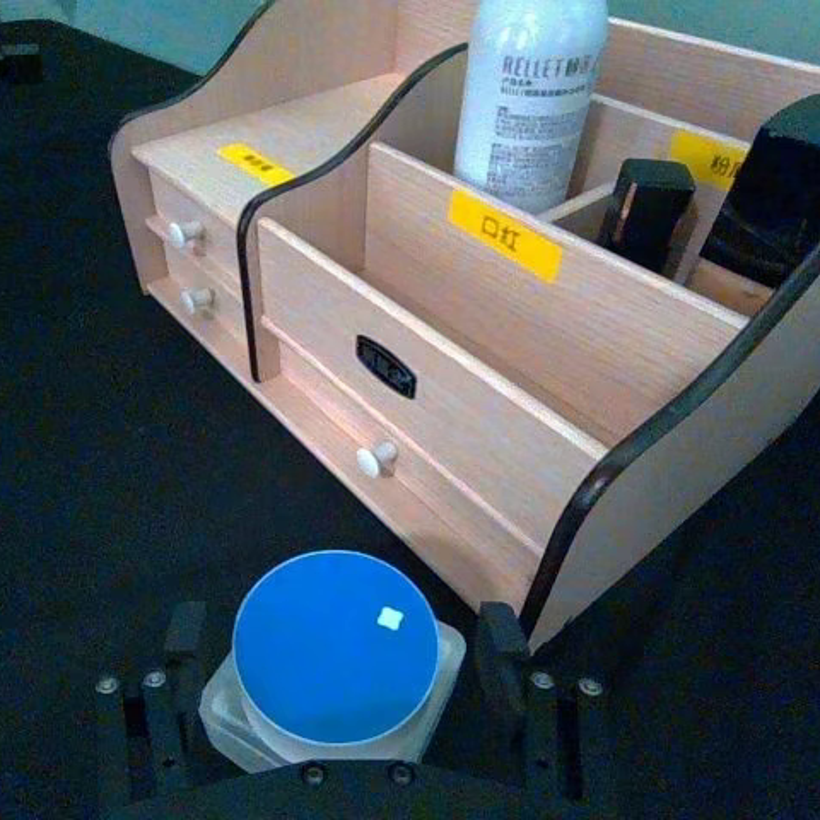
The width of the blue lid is five centimetres.
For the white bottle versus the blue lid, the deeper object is the white bottle.
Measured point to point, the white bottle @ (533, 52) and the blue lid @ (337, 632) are nineteen centimetres apart.
